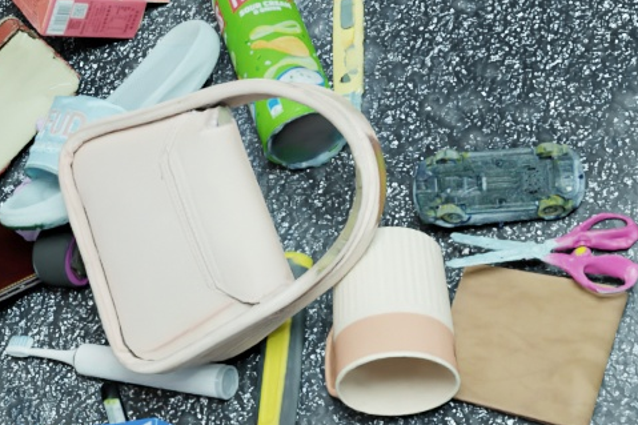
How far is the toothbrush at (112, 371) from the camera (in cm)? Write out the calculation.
Opposite edges: (6, 347), (238, 384)
Physical size across the line of sight ≈ 18.9 cm
Size in the image = √((238 − 6)² + (384 − 347)²) = 235 px
Focal length ≈ 1220 px
Depth = focal length × physical size ÷ size in the image = 1220 × 18.9 ÷ 235 = 98.1 cm
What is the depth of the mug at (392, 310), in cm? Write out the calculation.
Opposite edges: (392, 227), (392, 416)
Physical size across the line of sight ≈ 13.3 cm
Size in the image = 416 − 227 = 189 px
Depth = focal length × physical size ÷ size in the image = 1220 × 13.3 ÷ 189 = 85.9 cm
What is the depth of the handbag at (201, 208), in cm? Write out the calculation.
Opposite edges: (83, 264), (383, 167)
Physical size across the line of sight ≈ 22.5 cm
Size in the image = √((383 − 83)² + (264 − 167)²) = 315 px
Depth = focal length × physical size ÷ size in the image = 1220 × 22.5 ÷ 315 = 87.1 cm
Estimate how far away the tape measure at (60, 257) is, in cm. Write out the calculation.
Opposite edges: (56, 228), (74, 288)
Physical size across the line of sight ≈ 5.3 cm
Size in the image = √((74 − 56)² + (288 − 228)²) = 63 px
Depth = focal length × physical size ÷ size in the image = 1220 × 5.3 ÷ 63 = 102.6 cm
